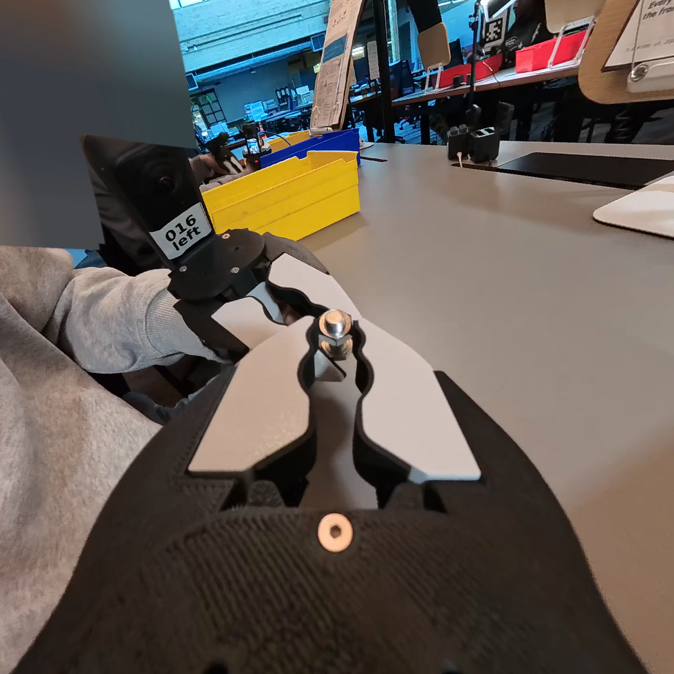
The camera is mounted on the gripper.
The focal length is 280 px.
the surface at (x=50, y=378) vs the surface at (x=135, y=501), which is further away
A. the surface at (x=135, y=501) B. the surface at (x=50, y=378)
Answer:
B
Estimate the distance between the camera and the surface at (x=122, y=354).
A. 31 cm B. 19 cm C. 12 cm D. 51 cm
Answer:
A
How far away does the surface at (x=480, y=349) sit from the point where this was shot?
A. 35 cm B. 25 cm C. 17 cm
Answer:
B
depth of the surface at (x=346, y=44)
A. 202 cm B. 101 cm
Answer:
B
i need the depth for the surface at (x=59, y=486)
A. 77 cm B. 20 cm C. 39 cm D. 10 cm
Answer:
B
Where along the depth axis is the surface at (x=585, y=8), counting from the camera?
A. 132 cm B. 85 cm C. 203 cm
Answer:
A
